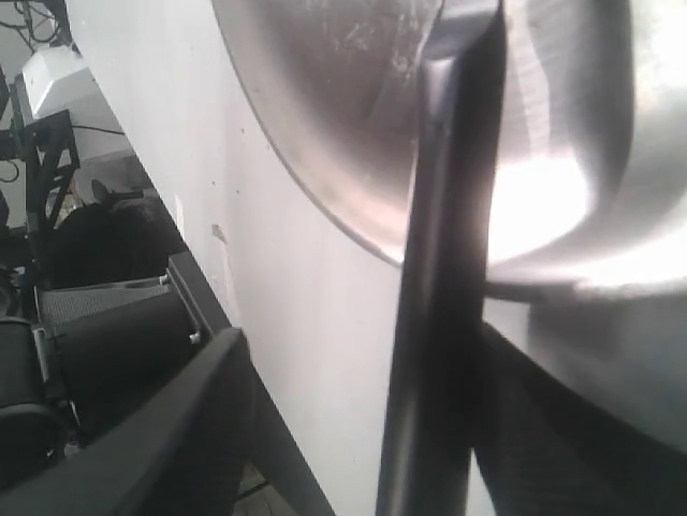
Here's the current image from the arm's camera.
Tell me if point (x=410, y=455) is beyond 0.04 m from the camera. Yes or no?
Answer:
yes
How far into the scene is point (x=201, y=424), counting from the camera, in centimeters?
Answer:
8.7 cm
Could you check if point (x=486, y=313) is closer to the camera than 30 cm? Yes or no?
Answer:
yes
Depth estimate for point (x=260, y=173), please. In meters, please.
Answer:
0.253 m
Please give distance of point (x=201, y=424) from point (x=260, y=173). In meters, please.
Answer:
0.177 m
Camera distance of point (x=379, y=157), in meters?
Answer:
0.151 m
